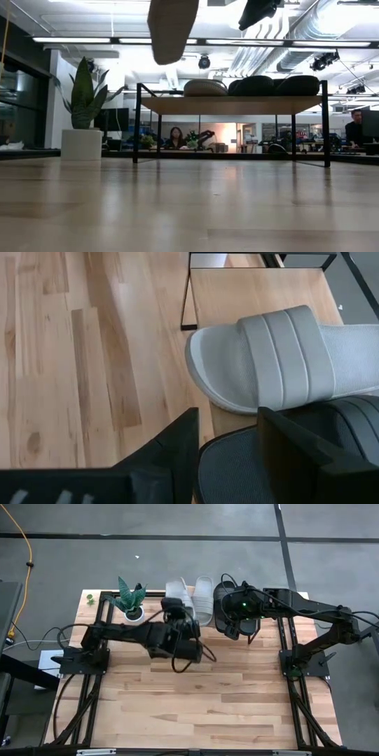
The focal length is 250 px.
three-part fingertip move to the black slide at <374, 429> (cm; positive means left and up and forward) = -14.1, -6.9, 9.6
